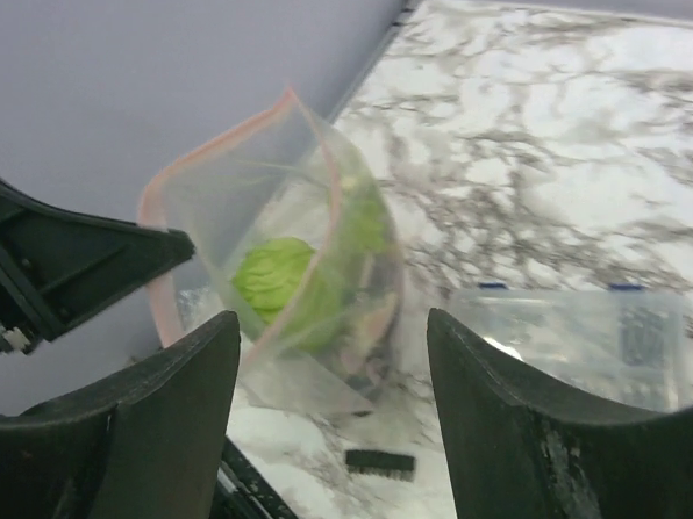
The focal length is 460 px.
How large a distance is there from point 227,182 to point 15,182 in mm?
343

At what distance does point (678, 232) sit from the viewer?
0.437m

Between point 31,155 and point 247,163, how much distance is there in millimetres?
342

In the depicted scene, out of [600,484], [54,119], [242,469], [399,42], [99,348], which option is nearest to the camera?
[600,484]

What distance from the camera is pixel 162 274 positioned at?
0.260 meters

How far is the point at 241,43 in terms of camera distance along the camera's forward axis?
0.607 metres

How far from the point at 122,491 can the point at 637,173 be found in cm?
54.6

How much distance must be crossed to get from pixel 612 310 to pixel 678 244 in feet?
0.312

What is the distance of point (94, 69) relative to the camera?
499 mm

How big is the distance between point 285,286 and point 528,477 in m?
0.287

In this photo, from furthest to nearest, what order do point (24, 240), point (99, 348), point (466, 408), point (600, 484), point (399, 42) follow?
point (399, 42), point (99, 348), point (24, 240), point (466, 408), point (600, 484)

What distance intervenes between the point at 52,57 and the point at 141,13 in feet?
0.350

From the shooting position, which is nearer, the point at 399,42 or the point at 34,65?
the point at 34,65

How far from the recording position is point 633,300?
0.397 meters

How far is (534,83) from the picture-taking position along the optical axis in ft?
1.886

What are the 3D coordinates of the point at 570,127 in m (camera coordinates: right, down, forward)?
(0.262, -0.155, 0.530)

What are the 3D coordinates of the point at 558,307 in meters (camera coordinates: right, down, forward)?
(0.214, 0.048, 0.456)

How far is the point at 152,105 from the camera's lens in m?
0.559

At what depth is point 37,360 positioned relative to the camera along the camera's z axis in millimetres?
599

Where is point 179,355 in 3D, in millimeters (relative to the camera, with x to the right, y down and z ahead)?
(-38, 22, 104)

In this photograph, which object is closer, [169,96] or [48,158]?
[48,158]

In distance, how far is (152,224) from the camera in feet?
0.867

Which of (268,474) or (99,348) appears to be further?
(99,348)
